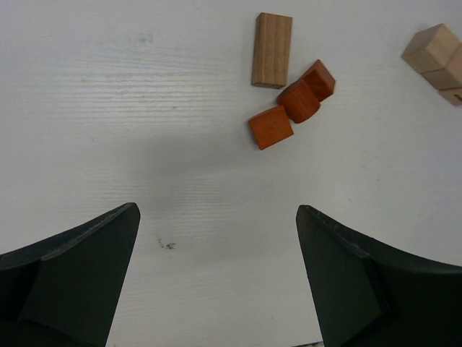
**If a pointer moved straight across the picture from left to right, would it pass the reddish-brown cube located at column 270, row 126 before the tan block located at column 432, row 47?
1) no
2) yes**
2) yes

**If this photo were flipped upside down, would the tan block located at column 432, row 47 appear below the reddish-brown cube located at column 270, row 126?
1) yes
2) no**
1) yes

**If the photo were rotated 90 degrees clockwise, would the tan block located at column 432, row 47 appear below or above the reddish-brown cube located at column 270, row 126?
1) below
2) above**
1) below

